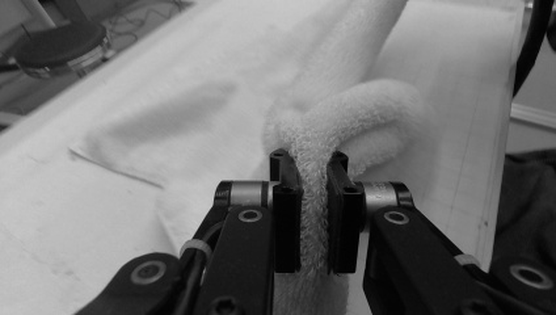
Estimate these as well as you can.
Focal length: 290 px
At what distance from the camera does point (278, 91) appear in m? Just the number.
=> 0.360
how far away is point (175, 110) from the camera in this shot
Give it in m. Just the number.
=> 0.329
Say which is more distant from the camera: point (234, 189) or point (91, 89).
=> point (91, 89)
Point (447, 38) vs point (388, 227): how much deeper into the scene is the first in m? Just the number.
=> 0.345
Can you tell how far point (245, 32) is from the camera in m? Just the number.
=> 0.482
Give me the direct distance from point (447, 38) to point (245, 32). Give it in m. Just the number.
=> 0.313
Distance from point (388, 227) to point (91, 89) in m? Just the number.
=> 0.479
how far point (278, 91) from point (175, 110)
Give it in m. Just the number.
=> 0.127
